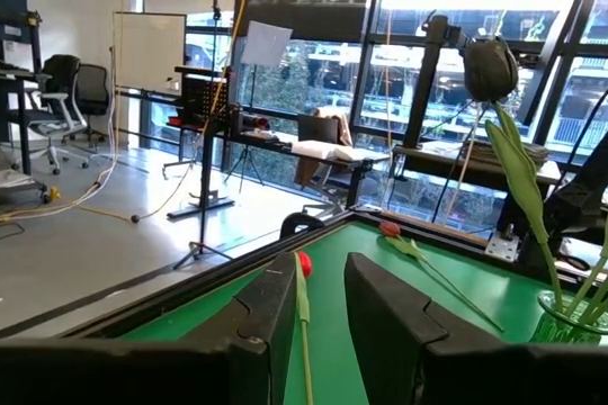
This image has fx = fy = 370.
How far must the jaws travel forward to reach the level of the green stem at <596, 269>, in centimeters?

14.5 centimeters.

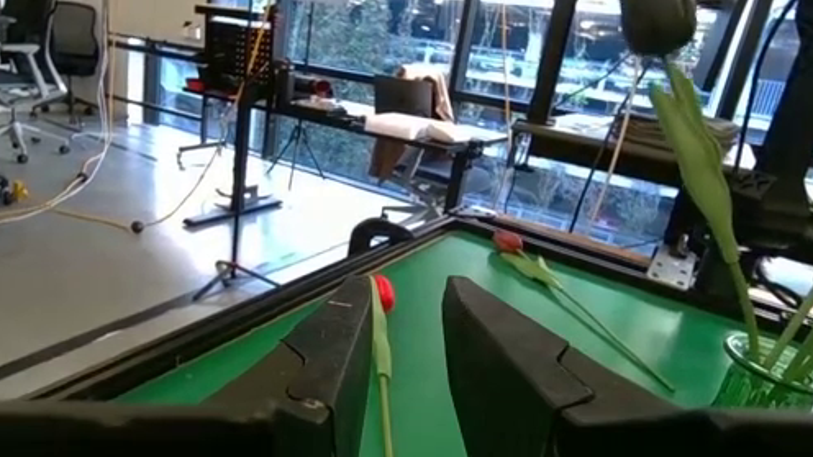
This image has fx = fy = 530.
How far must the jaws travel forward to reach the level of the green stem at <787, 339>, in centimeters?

13.9 centimeters.

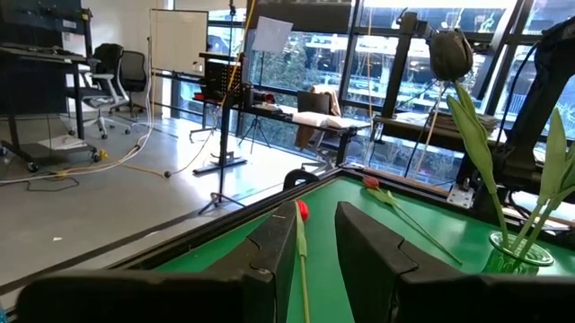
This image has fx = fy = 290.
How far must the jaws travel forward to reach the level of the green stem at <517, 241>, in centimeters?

13.9 centimeters.

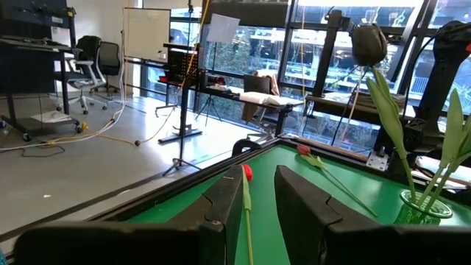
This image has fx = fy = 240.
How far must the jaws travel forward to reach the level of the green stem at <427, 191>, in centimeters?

14.2 centimeters.

